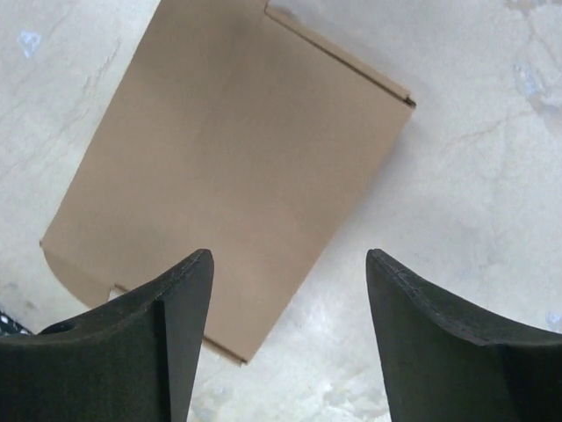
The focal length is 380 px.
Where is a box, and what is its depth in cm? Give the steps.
Pixel: (229, 158)
Opposite edges: (105, 112), (331, 238)
Size in the image = sqrt((331 - 105)^2 + (238 - 112)^2) = 259 px
Actual size: about 14.1 cm
Distance = focal length * actual size / size in the image = 380 * 14.1 / 259 = 20.7 cm
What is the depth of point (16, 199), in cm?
27.2
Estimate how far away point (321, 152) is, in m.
0.203
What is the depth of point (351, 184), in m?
0.206
